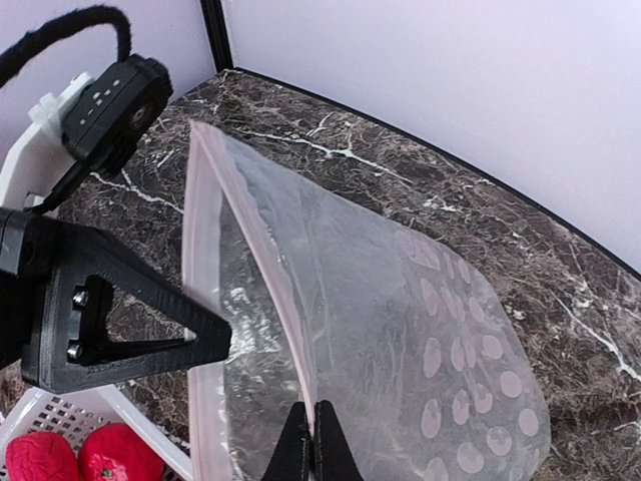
> How far is the spot at pixel (x=571, y=430) from me, looking through this camera? In meters, please. Leave out the unit.
0.250
> Which is farther from the spot the photo was taken from, the spot at pixel (x=334, y=425) or the spot at pixel (x=22, y=131)?
spot at pixel (x=22, y=131)
> How long would a straight line from the spot at pixel (x=571, y=430) to the spot at pixel (x=40, y=356) be? In meters, please. Leave out the unit.
0.435
> I'm trying to figure out if the spot at pixel (x=268, y=114) or the spot at pixel (x=119, y=330) is closer to the camera. Which?
spot at pixel (x=119, y=330)
> What's the camera's distance to the spot at pixel (x=40, y=356)? In meters, please. Leave out the unit.
0.097
